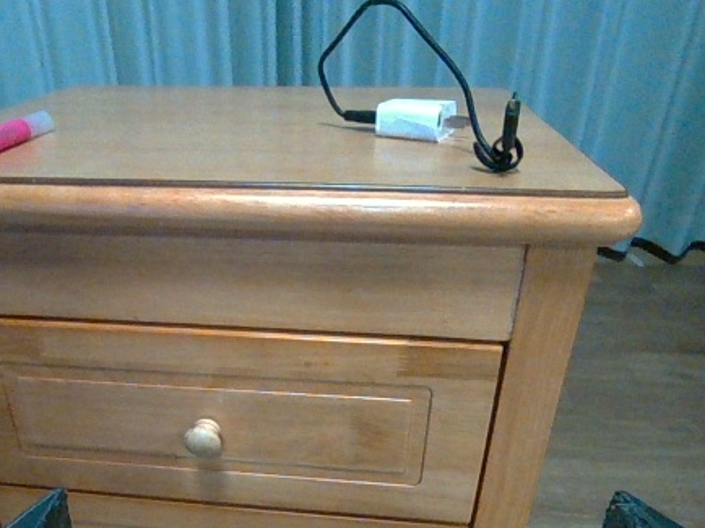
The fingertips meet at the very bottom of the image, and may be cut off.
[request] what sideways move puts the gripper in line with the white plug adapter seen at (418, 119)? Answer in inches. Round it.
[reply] Around 4 in right.
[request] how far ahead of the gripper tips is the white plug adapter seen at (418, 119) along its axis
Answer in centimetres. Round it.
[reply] Roughly 39 cm.
